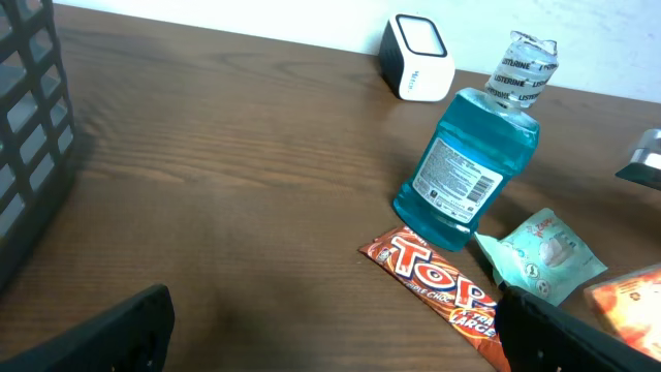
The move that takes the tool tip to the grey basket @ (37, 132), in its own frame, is 17.9cm to the left, 1.3cm up and 12.4cm forward.
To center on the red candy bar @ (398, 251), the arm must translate right.
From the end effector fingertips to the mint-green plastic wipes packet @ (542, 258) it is 26.9cm.
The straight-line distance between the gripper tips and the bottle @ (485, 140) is 19.2cm.
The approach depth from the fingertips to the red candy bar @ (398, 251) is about 15.1cm.
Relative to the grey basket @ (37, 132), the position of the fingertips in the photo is lower.
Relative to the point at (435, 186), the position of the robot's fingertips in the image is lower.
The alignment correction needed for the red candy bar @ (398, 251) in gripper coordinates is 5.4cm to the right and 9.5cm down.
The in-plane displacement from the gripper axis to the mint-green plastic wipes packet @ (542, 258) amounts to 18.3cm to the right and 11.1cm down.
